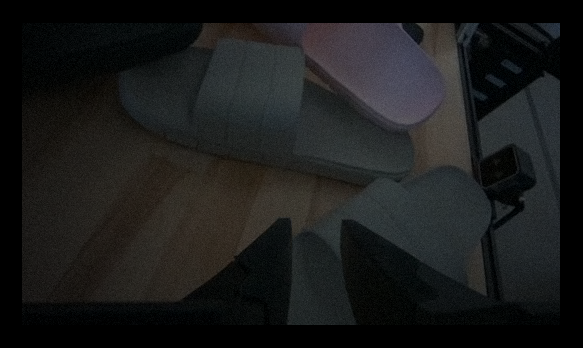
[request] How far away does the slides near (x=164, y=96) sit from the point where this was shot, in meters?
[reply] 0.255
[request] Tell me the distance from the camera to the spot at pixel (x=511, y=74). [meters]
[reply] 0.745
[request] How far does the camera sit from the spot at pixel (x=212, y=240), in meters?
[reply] 0.246
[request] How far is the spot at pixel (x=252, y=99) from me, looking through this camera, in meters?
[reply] 0.244
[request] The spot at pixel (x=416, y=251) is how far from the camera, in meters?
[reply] 0.231
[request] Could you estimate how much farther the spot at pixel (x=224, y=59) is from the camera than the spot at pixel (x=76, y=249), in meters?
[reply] 0.054
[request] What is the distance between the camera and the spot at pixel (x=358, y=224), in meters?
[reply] 0.102
